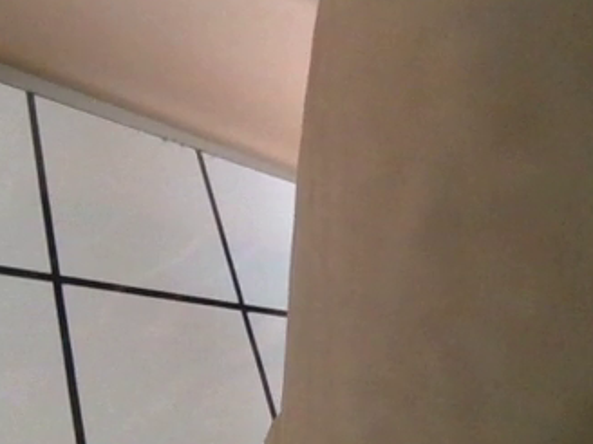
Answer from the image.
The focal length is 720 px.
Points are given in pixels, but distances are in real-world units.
How far is it from the spot at pixel (187, 98) over to the spot at pixel (158, 379)? -> 17.8 cm.
Could you estimate how far the spot at pixel (169, 305) is from the camera? -> 30.9 cm.
Need the camera-distance difference: the spot at pixel (187, 98) minus the spot at pixel (42, 248). -> 12.4 cm.
Taking the spot at pixel (37, 352) as the closer one, how much farther is the spot at pixel (239, 111)? -> 17.4 cm.
Report the point-to-point distance between the spot at pixel (169, 305) and the spot at pixel (37, 352). -> 7.1 cm.
